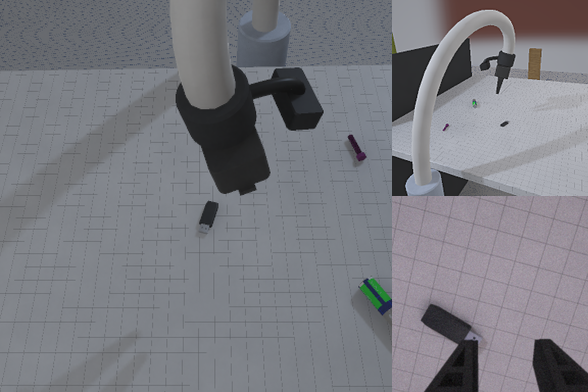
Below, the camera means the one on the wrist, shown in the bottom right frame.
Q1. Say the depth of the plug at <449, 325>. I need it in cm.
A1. 22.8 centimeters

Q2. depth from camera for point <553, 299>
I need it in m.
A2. 0.230 meters

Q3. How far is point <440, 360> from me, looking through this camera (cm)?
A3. 24.3 centimeters

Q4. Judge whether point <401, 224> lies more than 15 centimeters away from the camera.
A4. yes

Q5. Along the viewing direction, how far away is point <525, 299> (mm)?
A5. 230 millimeters

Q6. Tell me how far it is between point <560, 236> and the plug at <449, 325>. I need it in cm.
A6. 10.7 centimeters

